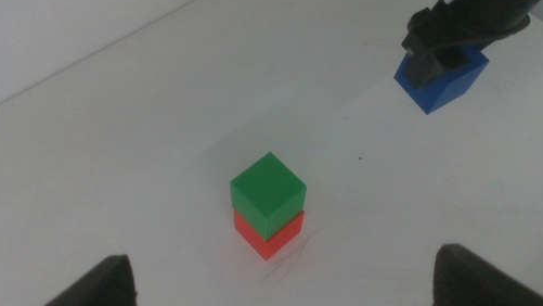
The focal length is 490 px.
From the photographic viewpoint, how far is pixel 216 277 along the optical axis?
50.5cm

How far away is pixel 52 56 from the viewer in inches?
24.77

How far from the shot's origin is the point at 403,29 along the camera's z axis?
70.3 centimetres

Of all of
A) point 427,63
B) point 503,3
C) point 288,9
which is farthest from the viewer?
point 288,9

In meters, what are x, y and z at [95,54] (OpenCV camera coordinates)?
(-0.240, -0.134, 0.681)

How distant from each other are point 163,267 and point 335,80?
12.82 inches

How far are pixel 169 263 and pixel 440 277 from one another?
0.438 metres

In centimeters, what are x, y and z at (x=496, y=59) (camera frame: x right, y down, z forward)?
(30.5, -12.7, 66.7)

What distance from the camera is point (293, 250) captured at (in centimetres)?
52.2

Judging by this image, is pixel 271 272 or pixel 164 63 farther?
pixel 164 63

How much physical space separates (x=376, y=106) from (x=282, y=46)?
16.3 centimetres

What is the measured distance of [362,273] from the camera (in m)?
0.506

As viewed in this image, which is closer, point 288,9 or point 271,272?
point 271,272

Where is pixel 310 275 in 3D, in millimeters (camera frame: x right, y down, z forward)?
(41, 127, 506)

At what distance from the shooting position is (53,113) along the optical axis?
628 millimetres

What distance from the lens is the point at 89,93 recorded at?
0.645 metres

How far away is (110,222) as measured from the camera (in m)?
0.543

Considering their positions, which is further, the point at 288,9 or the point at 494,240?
the point at 288,9

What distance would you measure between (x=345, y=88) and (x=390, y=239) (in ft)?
0.711

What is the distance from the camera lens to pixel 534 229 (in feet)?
1.740

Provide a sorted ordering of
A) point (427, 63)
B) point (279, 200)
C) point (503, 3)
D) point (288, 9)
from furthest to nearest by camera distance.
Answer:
point (288, 9)
point (279, 200)
point (427, 63)
point (503, 3)

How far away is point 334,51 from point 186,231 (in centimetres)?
32.5

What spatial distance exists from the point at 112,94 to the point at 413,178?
1.292ft
